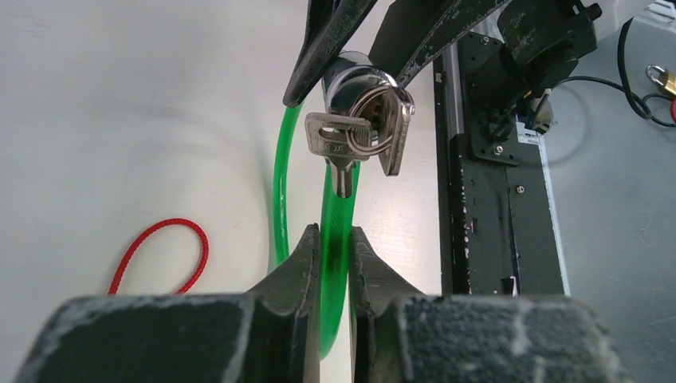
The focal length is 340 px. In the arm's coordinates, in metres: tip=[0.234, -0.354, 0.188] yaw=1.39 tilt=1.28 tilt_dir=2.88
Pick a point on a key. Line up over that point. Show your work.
Key: at (327, 127)
Spot straight below the gripper: (336, 233)
Gap right in the picture ≈ -0.017 m
Gap up in the picture ≈ 0.011 m
Picture right, in the arm's axes = (cos(yaw), sin(yaw)) = (cos(1.39), sin(1.39)) = (0.180, 0.984)
Picture up, in the arm's axes = (-sin(yaw), cos(yaw)) = (-0.984, 0.180)
Move = gap right × picture right + gap up × picture up = -0.017 × (0.180, 0.984) + 0.011 × (-0.984, 0.180) = (-0.014, -0.015) m
Target = tip + move = (0.234, -0.354) + (-0.014, -0.015) = (0.220, -0.369) m
Length of the move = √((-0.014)² + (-0.015)²) = 0.021 m
Lined up before the move (within 0.02 m)? 0.021 ≥ 0.02, so no
